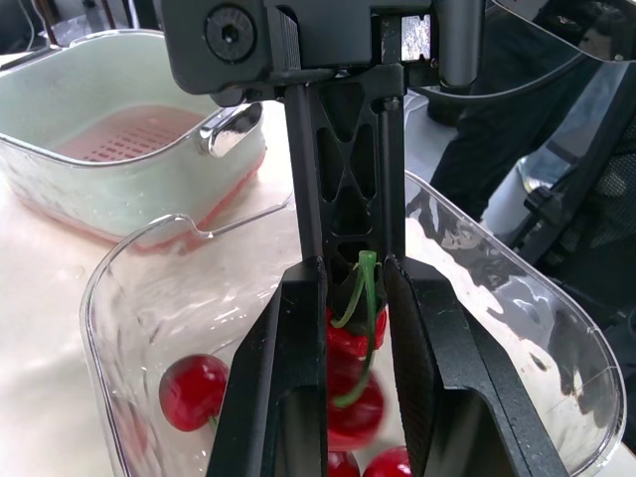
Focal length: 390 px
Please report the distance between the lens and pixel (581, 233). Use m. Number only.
0.518
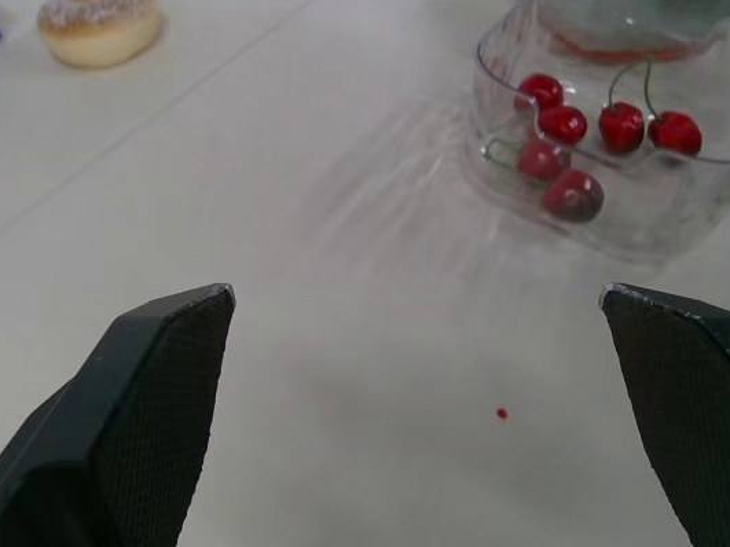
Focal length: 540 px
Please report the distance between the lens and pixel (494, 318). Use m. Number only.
0.256
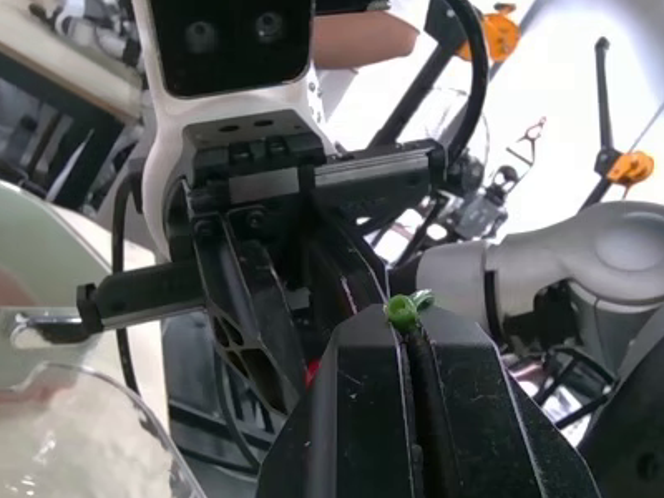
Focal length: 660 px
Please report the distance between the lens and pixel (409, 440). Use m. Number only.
0.064
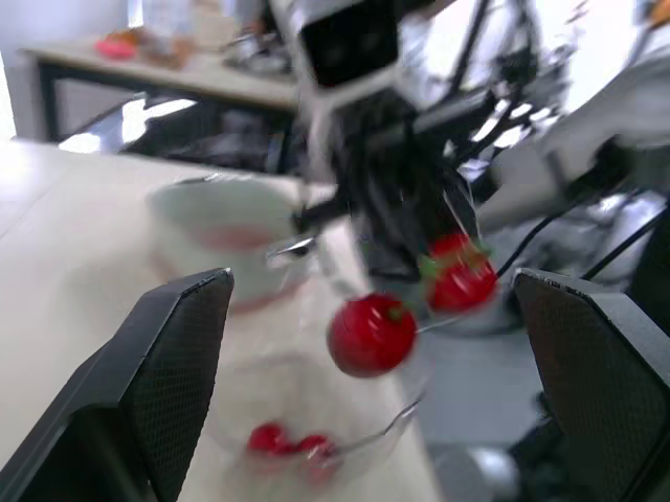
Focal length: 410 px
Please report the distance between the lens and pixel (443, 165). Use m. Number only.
0.166
